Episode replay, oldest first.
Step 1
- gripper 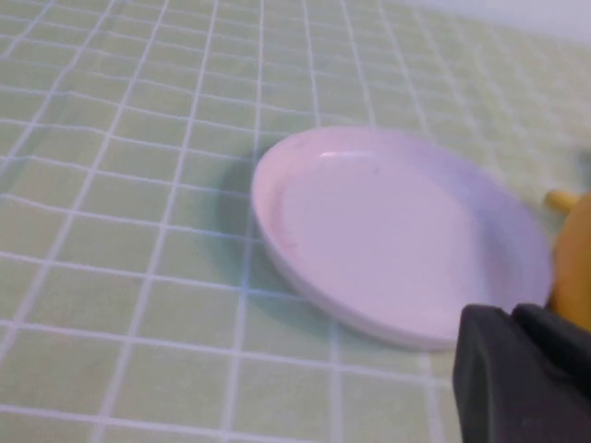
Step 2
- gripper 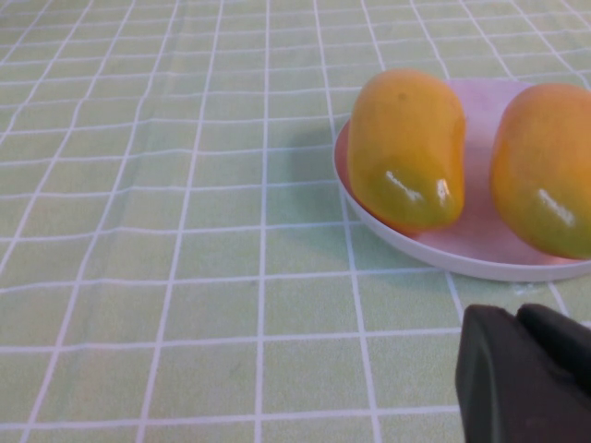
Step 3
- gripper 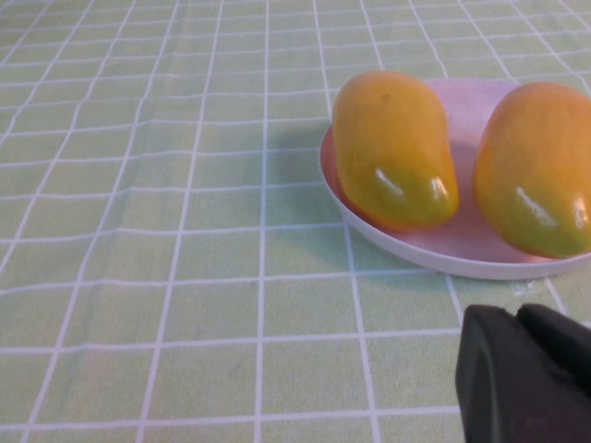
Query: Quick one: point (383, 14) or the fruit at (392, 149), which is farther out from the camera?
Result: Point (383, 14).
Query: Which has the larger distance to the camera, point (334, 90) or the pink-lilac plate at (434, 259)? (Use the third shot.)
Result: Point (334, 90).
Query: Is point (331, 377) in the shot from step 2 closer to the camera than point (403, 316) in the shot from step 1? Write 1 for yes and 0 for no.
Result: 1
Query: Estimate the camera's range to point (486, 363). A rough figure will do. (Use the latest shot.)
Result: ~0.09 m.
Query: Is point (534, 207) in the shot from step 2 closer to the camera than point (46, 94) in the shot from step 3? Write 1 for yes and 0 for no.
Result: 1
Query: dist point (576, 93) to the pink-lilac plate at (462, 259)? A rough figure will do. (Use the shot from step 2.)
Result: ~0.11 m.
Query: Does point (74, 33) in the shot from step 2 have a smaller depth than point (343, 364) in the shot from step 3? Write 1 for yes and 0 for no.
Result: 0
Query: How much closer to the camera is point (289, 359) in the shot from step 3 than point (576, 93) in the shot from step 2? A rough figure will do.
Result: 0.04 m.
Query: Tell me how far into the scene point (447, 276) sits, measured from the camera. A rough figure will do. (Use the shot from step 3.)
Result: ~0.28 m.
